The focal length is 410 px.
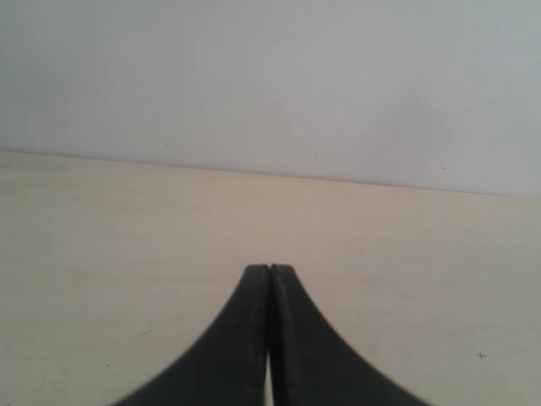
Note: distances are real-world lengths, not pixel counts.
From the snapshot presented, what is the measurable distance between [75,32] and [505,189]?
2.528 feet

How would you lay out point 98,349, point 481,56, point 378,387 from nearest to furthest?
point 378,387 → point 98,349 → point 481,56

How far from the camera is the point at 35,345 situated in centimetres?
33.7

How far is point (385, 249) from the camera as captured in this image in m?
0.553

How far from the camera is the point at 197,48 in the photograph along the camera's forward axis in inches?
23.44

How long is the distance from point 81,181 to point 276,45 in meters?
0.337

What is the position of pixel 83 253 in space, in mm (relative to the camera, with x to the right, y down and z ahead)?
(-198, 74, 449)

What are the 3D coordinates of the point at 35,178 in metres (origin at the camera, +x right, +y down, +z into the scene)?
(-0.319, -0.008, 0.574)

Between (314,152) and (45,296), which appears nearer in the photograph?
(45,296)

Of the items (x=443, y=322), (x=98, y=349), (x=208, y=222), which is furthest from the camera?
(x=208, y=222)

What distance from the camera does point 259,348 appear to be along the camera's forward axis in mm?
76

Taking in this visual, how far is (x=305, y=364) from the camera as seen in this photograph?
0.069 m

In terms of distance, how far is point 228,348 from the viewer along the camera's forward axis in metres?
0.075

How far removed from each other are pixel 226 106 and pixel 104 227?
26.2cm

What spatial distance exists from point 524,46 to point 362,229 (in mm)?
384

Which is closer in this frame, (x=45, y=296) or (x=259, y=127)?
(x=45, y=296)

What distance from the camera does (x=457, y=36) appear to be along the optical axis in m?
0.628

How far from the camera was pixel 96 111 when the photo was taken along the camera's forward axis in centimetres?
62.9

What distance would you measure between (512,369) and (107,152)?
601 mm

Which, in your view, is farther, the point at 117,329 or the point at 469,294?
the point at 469,294

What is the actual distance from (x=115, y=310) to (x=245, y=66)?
0.386 meters

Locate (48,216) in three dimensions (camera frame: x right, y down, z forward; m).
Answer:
(-0.261, 0.038, 0.498)

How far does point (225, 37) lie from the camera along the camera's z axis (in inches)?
23.30
